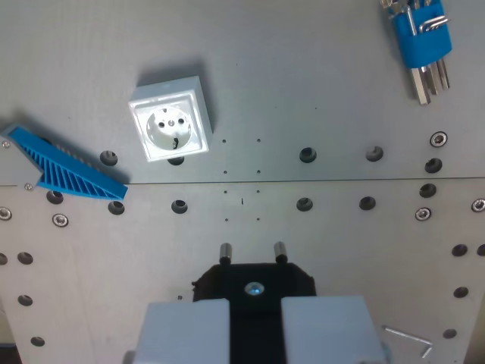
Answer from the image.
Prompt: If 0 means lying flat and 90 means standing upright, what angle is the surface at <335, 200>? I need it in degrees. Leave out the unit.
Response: 0

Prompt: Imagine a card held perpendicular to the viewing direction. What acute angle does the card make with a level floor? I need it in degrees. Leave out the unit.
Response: 28

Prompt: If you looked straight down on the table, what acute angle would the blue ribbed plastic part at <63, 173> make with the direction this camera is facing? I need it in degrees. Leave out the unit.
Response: 55

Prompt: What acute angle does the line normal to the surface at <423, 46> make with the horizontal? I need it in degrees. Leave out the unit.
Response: 81

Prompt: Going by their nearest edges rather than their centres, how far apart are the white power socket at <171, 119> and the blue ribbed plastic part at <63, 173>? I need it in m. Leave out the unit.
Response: 0.060

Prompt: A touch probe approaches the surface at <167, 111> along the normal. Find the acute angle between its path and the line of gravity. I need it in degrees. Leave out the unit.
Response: 44

